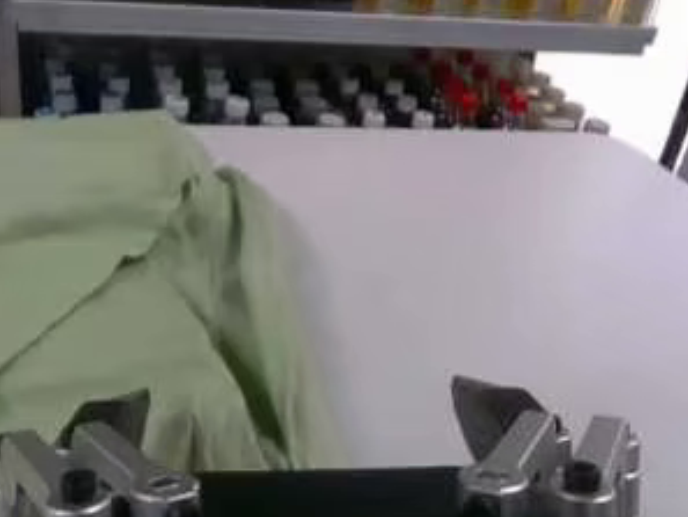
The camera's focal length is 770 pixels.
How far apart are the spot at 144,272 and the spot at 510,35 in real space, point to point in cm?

about 84.5cm

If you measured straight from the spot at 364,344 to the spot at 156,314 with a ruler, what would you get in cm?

about 8.2cm

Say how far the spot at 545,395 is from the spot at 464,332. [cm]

about 4.2cm

